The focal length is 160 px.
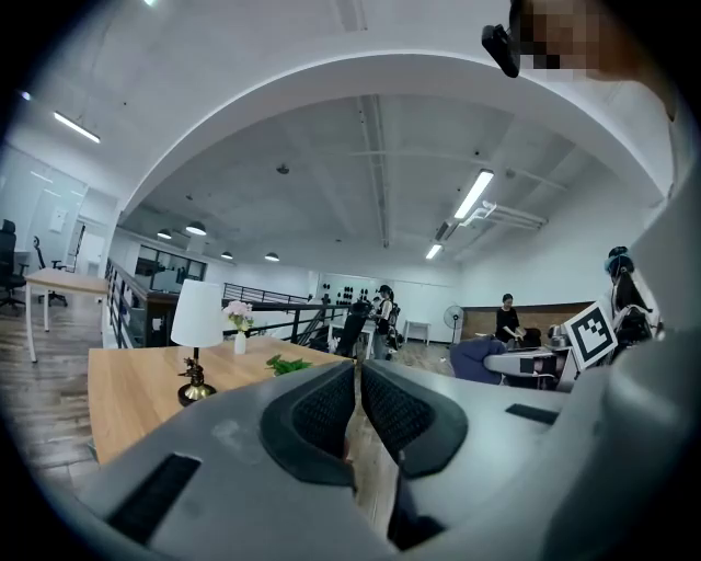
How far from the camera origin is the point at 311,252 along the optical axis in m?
5.835

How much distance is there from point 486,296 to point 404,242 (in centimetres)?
297.1

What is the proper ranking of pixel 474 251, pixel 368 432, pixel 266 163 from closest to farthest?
pixel 368 432, pixel 266 163, pixel 474 251

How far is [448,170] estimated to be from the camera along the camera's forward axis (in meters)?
2.172

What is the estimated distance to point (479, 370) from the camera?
0.193 meters

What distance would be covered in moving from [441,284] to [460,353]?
236.27 inches

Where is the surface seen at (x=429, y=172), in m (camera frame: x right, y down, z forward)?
(1.279, -1.780, 2.333)

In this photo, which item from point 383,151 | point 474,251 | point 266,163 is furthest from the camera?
point 474,251

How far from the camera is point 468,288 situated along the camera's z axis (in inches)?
191.77

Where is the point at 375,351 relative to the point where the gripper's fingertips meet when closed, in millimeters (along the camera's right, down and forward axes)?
(386, 1227, 2684)

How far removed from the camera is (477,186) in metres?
1.722

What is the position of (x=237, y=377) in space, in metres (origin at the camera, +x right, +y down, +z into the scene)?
(-0.480, 0.408, 0.545)

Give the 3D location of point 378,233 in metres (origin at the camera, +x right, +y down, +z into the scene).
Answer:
(0.785, -1.404, 4.971)

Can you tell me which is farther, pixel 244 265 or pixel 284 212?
pixel 244 265

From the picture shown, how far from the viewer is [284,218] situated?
4548 mm

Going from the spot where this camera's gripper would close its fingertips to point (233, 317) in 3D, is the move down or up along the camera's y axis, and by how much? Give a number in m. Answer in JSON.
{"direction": "down", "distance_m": 0.142}

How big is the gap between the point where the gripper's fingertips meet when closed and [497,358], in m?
0.215

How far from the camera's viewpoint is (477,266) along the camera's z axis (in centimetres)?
454.1

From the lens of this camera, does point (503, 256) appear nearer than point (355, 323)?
No

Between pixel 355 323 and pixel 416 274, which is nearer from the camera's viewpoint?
pixel 355 323

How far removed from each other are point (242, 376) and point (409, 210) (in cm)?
400.7

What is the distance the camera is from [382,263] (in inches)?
225.09

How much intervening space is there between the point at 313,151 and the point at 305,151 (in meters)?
0.148

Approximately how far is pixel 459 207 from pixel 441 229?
31.52 inches

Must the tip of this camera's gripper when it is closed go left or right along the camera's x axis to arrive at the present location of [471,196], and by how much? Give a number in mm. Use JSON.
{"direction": "right", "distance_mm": 1701}

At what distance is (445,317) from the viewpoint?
16.813ft

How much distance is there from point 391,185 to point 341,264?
3405 mm
